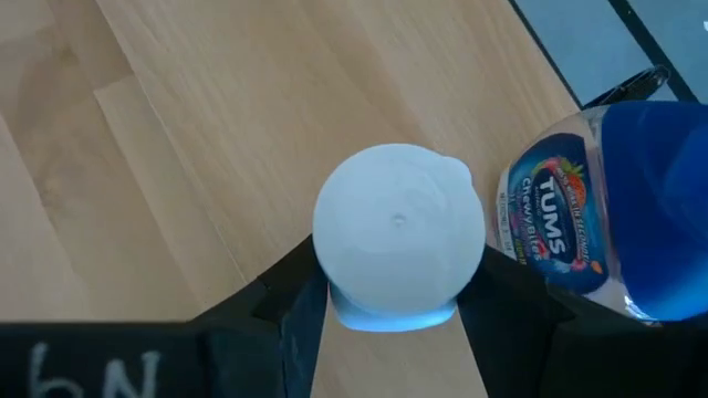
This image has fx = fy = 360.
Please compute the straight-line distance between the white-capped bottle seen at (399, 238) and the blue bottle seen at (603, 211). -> Best guess: 7.3 centimetres.
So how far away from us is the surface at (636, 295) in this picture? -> Roughly 10.8 centimetres.
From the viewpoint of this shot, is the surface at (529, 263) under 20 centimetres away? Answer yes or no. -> yes
